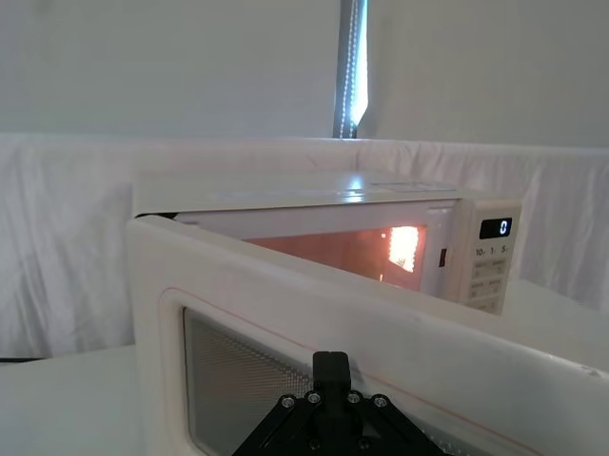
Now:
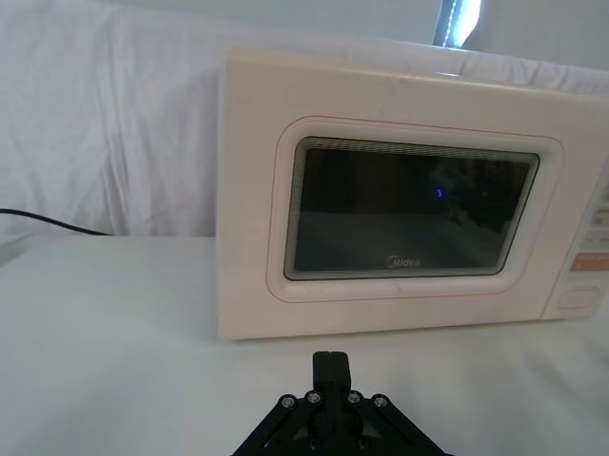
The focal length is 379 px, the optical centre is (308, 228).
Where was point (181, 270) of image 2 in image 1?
[110, 389]
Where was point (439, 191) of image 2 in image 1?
hidden
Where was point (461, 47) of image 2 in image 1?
[356, 128]
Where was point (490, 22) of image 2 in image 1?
[378, 105]
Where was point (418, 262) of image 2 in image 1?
hidden
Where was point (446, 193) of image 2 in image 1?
hidden
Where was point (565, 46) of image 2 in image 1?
[442, 119]
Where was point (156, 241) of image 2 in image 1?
[82, 359]
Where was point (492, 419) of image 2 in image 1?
out of view
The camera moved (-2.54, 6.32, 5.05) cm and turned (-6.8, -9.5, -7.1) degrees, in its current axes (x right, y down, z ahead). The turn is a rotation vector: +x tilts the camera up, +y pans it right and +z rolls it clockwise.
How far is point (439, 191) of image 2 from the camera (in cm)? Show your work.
Match in image 1: hidden, so can't triangulate
Depth by eye ≈ 32.6 cm
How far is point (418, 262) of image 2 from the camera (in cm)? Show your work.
Match in image 1: hidden, so can't triangulate
Depth by eye ≈ 35.5 cm
